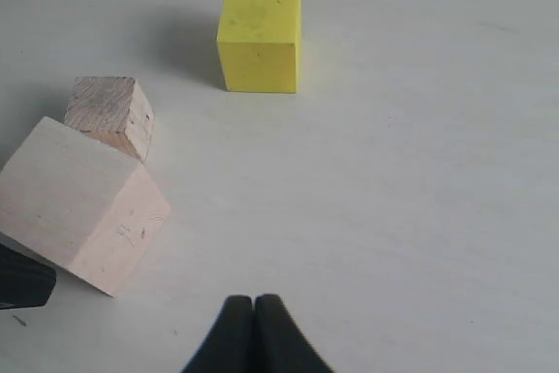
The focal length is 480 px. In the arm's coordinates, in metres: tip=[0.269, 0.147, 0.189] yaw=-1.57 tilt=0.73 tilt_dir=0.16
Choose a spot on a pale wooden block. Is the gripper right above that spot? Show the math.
Pale wooden block: pixel (76, 200)
Spot straight below the gripper: (283, 361)
Gap right in the image ≈ -0.124 m
Gap up in the image ≈ 0.090 m
Image right, in the arm's axes = (cos(yaw), sin(yaw)) = (cos(-1.57), sin(-1.57)) = (0.001, -1.000)
Image up, in the arm's axes = (-sin(yaw), cos(yaw)) = (1.000, 0.001)
Move = gap right × image right + gap up × image up = -0.124 × (0.001, -1.000) + 0.090 × (1.000, 0.001) = (0.090, 0.124) m
Goal = tip + move = (0.269, 0.147) + (0.090, 0.124) = (0.359, 0.271) m
Distance to move = √(0.090² + 0.124²) = 0.153 m
Lined up (within 0.02 m)? 0.153 ≥ 0.02, so no
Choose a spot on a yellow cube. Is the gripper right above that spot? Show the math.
Yellow cube: pixel (259, 37)
Spot straight below the gripper: (283, 361)
Gap right in the image ≈ -0.014 m
Gap up in the image ≈ 0.229 m
Image right, in the arm's axes = (cos(yaw), sin(yaw)) = (cos(-1.57), sin(-1.57)) = (0.001, -1.000)
Image up, in the arm's axes = (-sin(yaw), cos(yaw)) = (1.000, 0.001)
Move = gap right × image right + gap up × image up = -0.014 × (0.001, -1.000) + 0.229 × (1.000, 0.001) = (0.229, 0.014) m
Goal = tip + move = (0.269, 0.147) + (0.229, 0.014) = (0.498, 0.161) m
Distance to move = √(0.229² + 0.014²) = 0.229 m
Lined up (within 0.02 m)? 0.229 ≥ 0.02, so no
